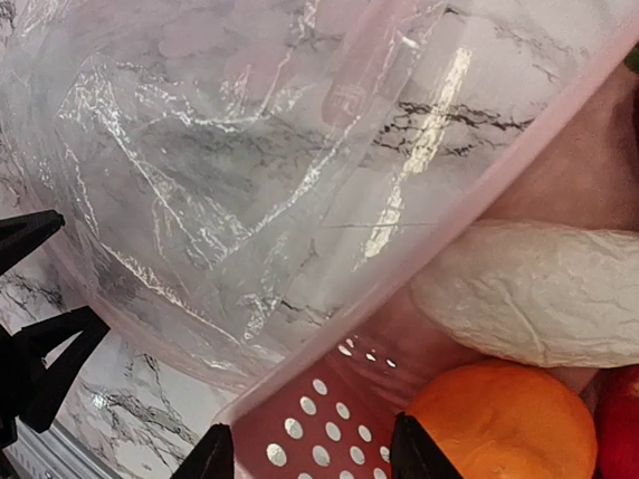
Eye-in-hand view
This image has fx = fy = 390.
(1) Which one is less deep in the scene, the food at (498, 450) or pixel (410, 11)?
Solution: The food at (498, 450).
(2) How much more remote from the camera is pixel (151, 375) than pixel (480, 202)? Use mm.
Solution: 56 mm.
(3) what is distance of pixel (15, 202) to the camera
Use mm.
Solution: 230 mm.
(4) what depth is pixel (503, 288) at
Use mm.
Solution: 108 mm.
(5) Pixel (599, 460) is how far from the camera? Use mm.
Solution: 106 mm.
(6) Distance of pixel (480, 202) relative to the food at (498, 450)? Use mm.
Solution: 97 mm.
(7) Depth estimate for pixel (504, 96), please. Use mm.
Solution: 144 mm.
